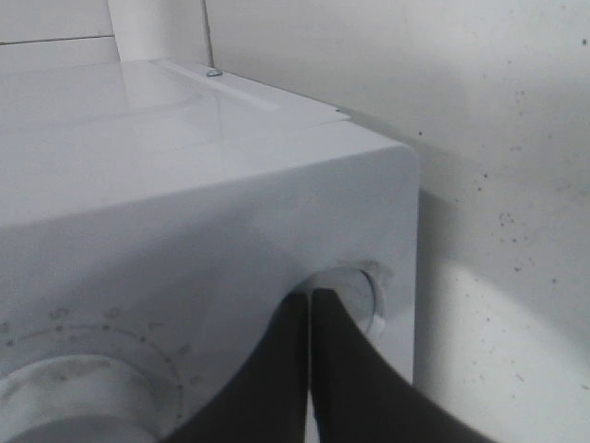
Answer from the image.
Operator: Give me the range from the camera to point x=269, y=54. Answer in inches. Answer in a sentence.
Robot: Looking through the camera, point x=269, y=54 is about 9.4 in away.
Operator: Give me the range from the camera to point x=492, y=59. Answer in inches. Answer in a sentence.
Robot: Looking through the camera, point x=492, y=59 is about 4.4 in away.
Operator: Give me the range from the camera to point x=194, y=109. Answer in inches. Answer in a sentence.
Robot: Looking through the camera, point x=194, y=109 is about 6.6 in away.
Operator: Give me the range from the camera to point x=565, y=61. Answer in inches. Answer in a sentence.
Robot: Looking through the camera, point x=565, y=61 is about 3.8 in away.
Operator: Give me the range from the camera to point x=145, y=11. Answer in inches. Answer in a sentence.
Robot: Looking through the camera, point x=145, y=11 is about 17.9 in away.
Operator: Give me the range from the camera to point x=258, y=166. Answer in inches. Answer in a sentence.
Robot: Looking through the camera, point x=258, y=166 is about 4.2 in away.
